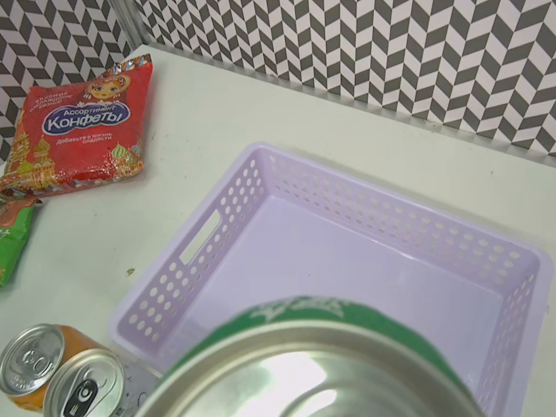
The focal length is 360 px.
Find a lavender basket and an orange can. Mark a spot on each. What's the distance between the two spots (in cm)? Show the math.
Lavender basket: pixel (294, 228), depth ≈ 46.7 cm
Orange can: pixel (48, 344), depth ≈ 29.5 cm
Difference in the image plane ≈ 22.2 cm
Depth difference = 46.7 − 29.5 = 17.2 cm
Total distance = √(difference in the image plane² + depth difference²) = √(22.2² + 17.2²) = 28.1 cm
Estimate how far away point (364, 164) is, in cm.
50.2
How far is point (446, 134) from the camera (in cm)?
53.8
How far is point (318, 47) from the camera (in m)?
0.552
